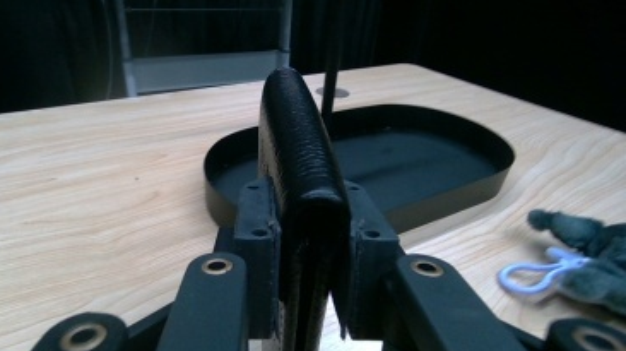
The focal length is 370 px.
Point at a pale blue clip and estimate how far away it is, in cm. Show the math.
Pixel: (541, 286)
Endpoints: (505, 287), (579, 254)
Size in pixels = √((579 - 505)² + (287 - 254)²) = 81 px
Real size ≈ 5.3 cm
Distance from the camera = focal length · real size / size in pixels = 370 · 5.3 / 81 = 24.2 cm
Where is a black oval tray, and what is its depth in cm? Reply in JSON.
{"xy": [428, 161], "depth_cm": 36.8}
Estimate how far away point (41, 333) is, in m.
0.20
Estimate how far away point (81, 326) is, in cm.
5.8
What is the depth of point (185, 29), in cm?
181.7
